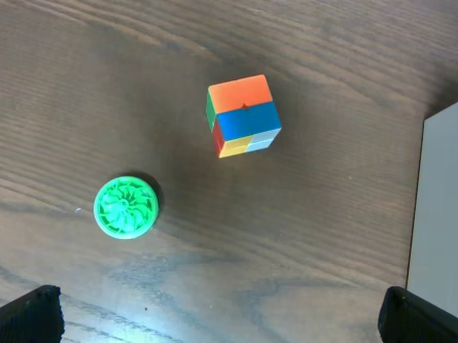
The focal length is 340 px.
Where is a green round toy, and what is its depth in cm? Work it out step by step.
Position in the image: (126, 207)
Endpoints: (94, 207), (157, 207)
Size in the image = 157 − 94 = 63 px
Real size ≈ 5.1 cm
Depth = focal length × real size / size in the image = 340 × 5.1 / 63 = 27.5 cm
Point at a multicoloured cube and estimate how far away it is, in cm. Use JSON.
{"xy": [242, 113], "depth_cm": 26.9}
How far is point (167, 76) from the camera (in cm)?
32.3
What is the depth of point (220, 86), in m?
0.27
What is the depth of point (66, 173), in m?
0.30
